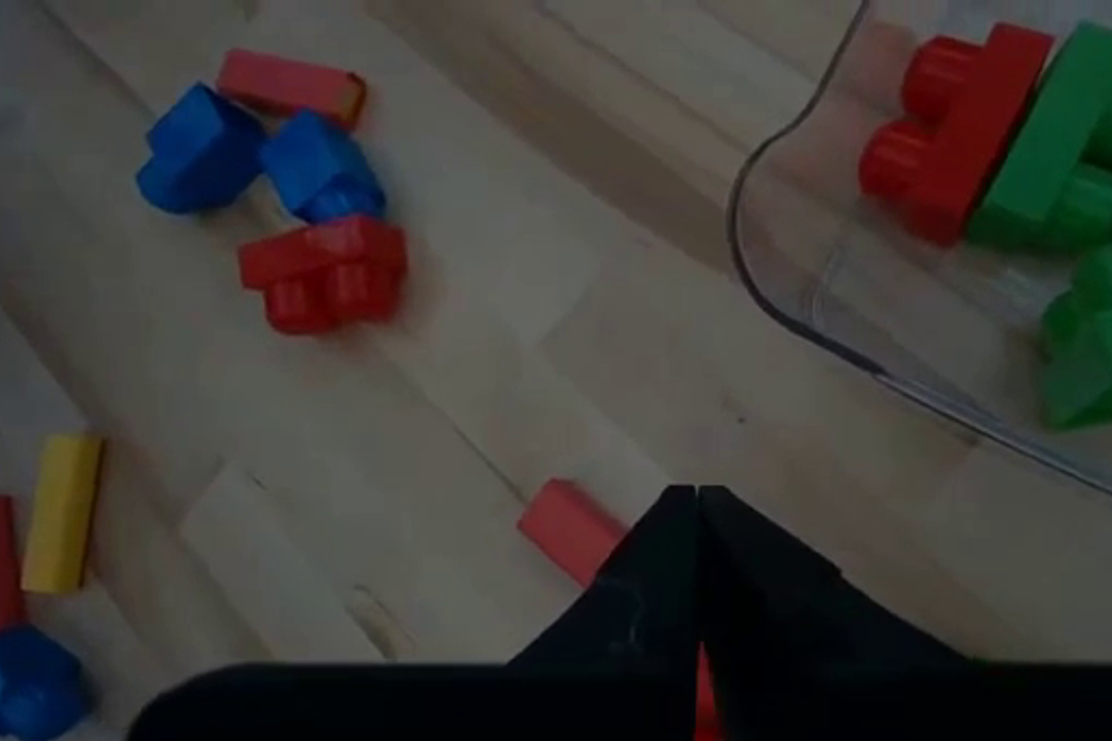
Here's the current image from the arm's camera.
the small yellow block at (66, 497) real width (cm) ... 2.6
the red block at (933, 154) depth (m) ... 0.225
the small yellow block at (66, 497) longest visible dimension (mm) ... 75
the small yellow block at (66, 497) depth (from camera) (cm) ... 33.8
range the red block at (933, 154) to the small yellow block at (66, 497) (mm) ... 407
